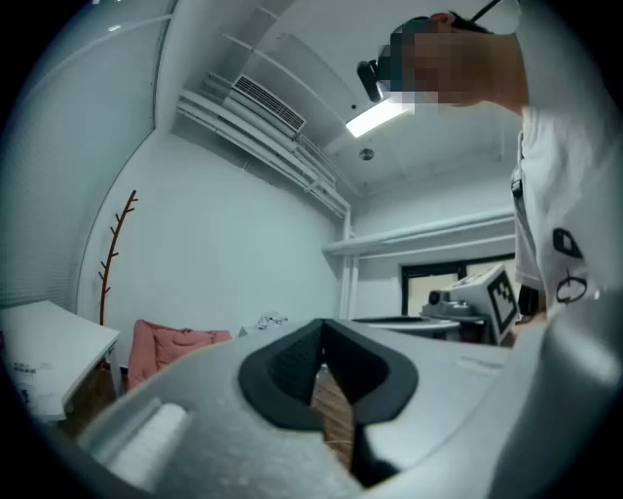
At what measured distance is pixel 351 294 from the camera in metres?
2.170

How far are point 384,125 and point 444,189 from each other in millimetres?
1216

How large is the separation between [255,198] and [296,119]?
1.061m

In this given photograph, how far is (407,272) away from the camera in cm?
203.4

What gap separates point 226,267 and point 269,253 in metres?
0.554

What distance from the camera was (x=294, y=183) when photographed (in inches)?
89.98

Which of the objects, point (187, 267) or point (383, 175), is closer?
point (187, 267)

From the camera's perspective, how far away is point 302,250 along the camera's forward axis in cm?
221.5

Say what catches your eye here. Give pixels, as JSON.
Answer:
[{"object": "armchair", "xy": [164, 346]}]

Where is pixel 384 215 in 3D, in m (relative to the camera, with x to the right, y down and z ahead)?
(1.111, -0.512, 2.218)

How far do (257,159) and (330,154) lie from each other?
3.516 feet

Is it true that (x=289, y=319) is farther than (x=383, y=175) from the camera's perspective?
No

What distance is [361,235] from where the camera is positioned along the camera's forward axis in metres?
2.411

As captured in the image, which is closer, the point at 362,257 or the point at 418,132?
the point at 418,132

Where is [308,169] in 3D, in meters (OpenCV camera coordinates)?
(-0.092, -1.019, 1.772)

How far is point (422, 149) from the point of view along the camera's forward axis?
1.608m

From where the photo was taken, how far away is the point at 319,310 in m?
2.285

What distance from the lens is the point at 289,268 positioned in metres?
2.011
